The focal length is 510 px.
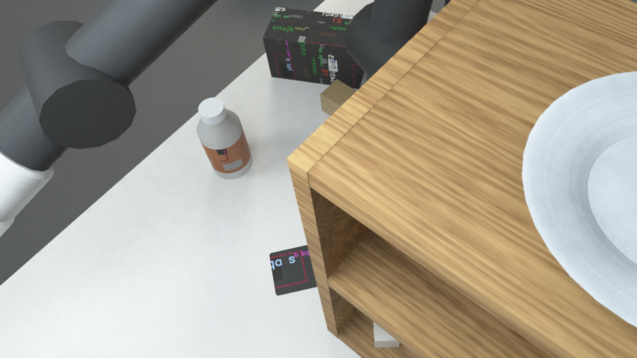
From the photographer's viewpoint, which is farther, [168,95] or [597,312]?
[168,95]

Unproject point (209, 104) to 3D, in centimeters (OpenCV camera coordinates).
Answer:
(-12.7, -8.7, 59.6)

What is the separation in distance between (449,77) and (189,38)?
1716 millimetres

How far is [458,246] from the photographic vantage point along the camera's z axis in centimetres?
24.7

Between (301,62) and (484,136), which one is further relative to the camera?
(301,62)

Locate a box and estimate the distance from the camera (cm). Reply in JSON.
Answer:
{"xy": [310, 47], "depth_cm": 69.4}

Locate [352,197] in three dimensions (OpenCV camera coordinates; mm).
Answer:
(18, 10, 266)

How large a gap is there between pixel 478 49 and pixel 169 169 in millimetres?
483

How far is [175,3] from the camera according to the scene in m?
0.36

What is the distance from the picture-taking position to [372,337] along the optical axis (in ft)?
1.75

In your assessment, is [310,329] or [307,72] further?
[307,72]

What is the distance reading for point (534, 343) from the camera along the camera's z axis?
233 mm

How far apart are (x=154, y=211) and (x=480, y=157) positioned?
0.49m

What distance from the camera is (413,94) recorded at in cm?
30.1

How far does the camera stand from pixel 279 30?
0.71m

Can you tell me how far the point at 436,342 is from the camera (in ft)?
1.23

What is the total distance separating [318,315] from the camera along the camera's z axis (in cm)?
56.5

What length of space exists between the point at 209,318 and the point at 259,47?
138.2cm

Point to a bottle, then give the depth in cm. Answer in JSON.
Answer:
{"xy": [223, 139], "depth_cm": 60.6}
